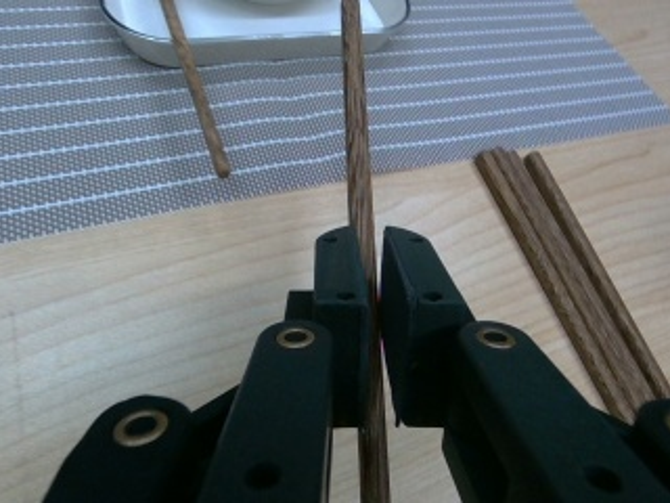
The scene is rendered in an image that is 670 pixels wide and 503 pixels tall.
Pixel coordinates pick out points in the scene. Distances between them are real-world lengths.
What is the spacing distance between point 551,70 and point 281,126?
0.568 ft

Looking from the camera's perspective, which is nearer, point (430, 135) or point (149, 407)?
point (149, 407)

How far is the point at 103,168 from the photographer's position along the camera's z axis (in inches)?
6.78

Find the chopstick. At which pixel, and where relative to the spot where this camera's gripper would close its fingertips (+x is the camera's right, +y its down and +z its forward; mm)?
(359, 179), offset (-2, -25, 5)

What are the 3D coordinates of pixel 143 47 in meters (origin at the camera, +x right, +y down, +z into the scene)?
(-0.082, -0.088, 0.191)

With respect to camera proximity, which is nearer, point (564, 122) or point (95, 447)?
point (95, 447)

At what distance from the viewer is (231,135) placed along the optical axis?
0.632ft

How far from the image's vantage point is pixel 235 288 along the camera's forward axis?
0.524ft

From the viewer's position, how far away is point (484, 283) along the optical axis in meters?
0.18

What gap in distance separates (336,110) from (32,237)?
136mm

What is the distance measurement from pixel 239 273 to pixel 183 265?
20 mm

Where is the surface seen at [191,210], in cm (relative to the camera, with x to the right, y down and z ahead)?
(-5.5, -1.6, 17.1)

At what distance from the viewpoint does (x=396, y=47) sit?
0.25 metres

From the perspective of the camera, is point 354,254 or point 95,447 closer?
point 95,447

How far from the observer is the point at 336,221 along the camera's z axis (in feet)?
0.60

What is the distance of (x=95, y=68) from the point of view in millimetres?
197

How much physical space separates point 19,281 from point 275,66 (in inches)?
5.73

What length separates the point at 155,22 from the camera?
21.7 cm
